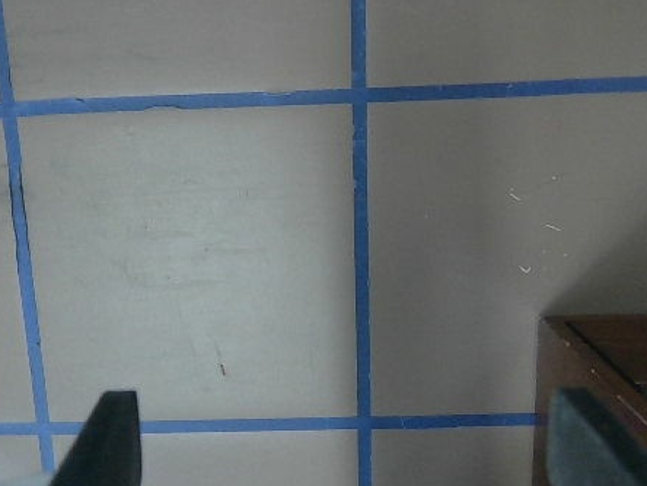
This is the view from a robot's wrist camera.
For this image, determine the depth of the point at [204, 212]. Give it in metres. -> 0.459 meters
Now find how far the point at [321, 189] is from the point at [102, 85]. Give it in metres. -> 0.162 meters
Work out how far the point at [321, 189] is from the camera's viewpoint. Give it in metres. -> 0.457 meters
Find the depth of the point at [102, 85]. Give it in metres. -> 0.437 meters
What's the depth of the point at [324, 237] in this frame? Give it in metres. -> 0.465 meters
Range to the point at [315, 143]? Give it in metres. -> 0.451 meters
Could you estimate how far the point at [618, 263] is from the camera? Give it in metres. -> 0.474 meters
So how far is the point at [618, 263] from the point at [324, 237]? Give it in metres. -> 0.203 meters
